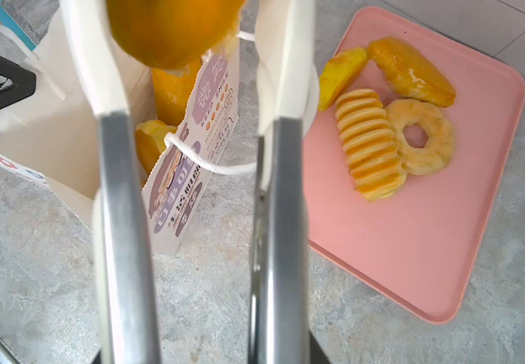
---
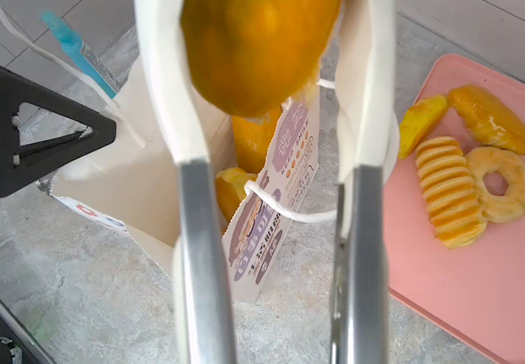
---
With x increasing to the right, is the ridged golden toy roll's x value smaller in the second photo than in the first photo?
No.
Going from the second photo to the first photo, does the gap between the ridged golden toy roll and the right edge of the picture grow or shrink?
Grow.
